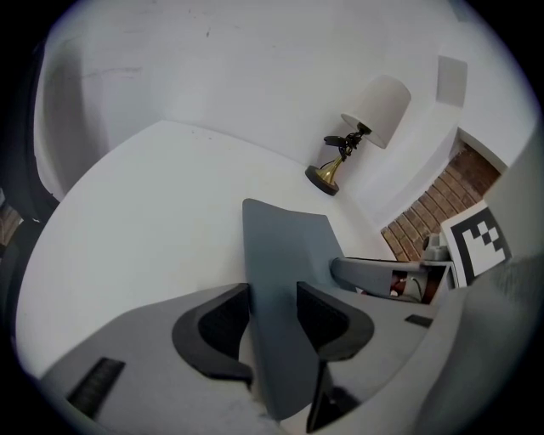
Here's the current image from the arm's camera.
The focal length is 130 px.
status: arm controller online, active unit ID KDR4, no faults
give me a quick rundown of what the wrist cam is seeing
Fisheye view over a white tabletop against a white wall, with black gripper fingers in the foreground and a flat grey panel near them. A table lamp with a pale shade stands toward the back. On the right there's a patch of brick and a black-and-white fiducial marker.

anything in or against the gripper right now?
The fingers are around the near part of a flat grey panel, but I can't tell from this view if they're actually clamped on it.

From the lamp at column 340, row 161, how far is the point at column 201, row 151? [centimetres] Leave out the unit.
38.5

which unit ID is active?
The active unit ID is KDR4.

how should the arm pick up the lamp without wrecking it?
Grip it by the metal stem and keep it upright, without squeezing the shade.

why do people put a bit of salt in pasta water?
It seasons the pasta as it cooks.

